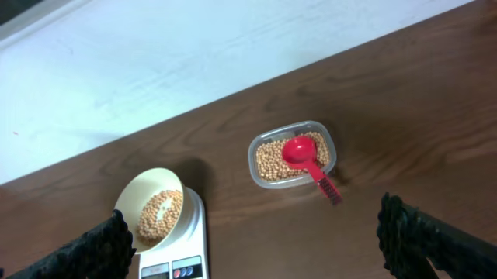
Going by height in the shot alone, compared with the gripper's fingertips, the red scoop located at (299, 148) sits higher.
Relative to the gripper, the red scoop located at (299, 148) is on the right.
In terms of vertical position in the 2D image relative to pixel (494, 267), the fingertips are further up.
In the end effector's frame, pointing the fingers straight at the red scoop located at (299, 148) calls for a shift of 3.9 in to the right and 5.8 in down.
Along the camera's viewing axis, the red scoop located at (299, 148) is 19.1 in out.
